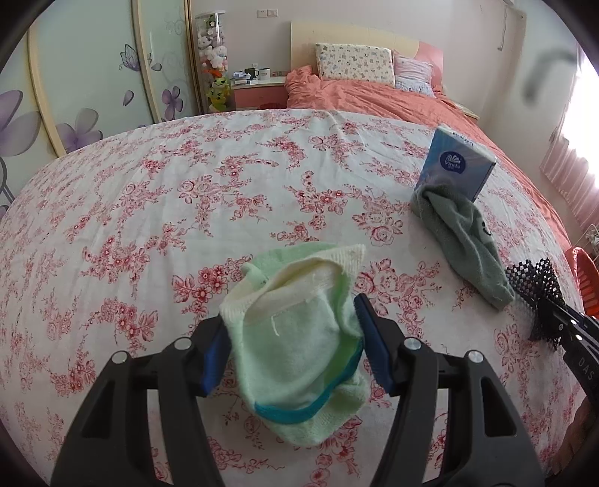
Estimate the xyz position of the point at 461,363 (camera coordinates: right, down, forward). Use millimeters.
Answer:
(61, 45, 61)

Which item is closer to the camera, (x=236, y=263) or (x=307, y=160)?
(x=236, y=263)

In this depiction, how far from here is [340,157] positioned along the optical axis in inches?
8.61

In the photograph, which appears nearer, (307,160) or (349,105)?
(307,160)

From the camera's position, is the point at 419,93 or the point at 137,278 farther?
the point at 419,93

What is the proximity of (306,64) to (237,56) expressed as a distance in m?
0.605

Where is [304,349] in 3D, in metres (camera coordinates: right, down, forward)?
(0.003, 0.043, 0.088)

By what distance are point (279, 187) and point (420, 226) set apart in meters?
0.120

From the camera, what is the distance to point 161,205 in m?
0.174

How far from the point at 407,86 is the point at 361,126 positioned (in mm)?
1844

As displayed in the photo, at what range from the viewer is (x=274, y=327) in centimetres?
9.1

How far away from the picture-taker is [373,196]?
184mm

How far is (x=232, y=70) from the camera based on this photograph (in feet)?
5.034

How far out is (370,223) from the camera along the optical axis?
165 mm

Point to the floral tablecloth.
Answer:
(187, 210)

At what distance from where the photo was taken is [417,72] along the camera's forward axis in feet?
4.589

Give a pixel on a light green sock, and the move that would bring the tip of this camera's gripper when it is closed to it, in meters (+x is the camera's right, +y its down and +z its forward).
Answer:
(300, 348), offset (0.001, 0.008, -0.042)

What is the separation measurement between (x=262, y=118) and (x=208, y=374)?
315 millimetres

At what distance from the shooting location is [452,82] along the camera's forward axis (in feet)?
5.143
